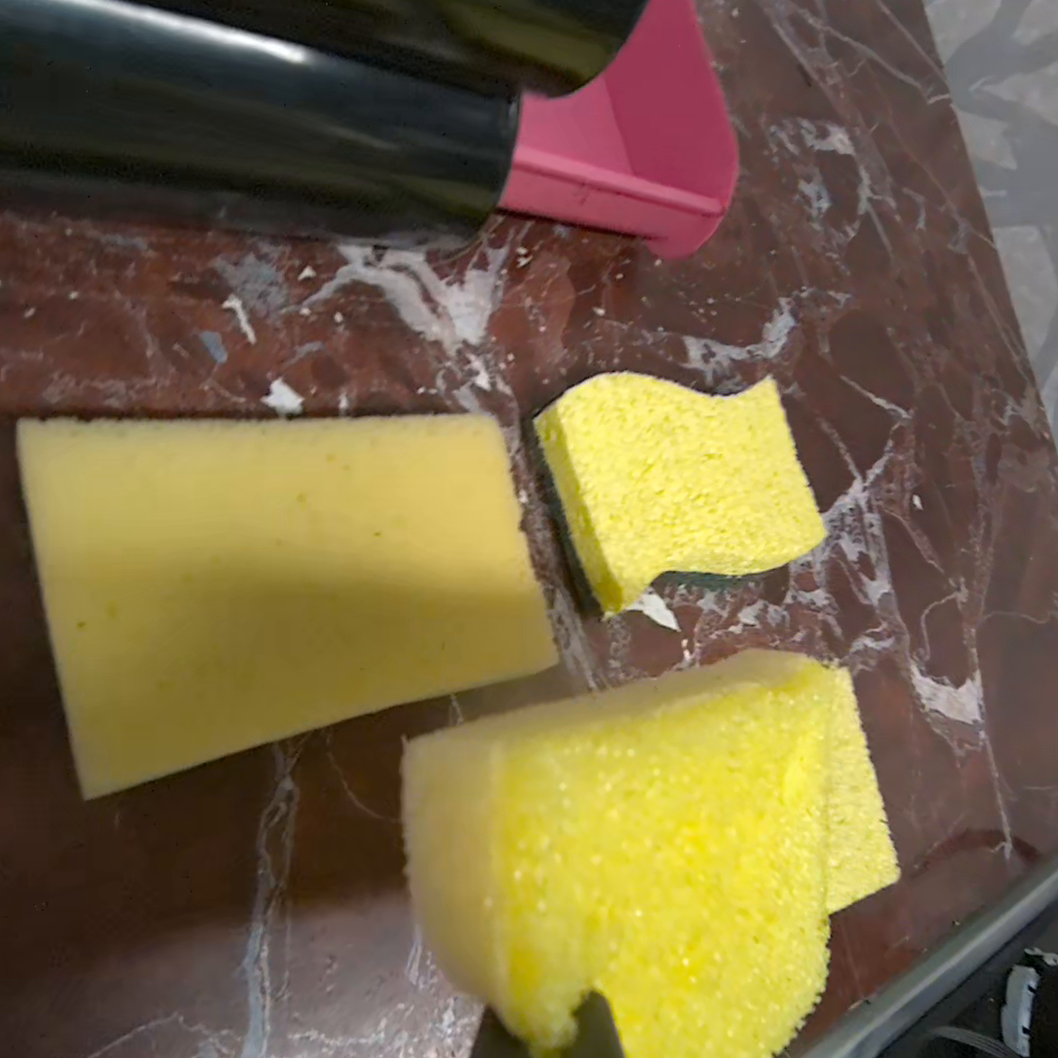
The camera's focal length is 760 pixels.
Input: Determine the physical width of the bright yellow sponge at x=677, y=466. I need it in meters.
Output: 0.065 m
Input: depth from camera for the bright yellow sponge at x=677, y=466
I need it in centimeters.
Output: 25.5 cm
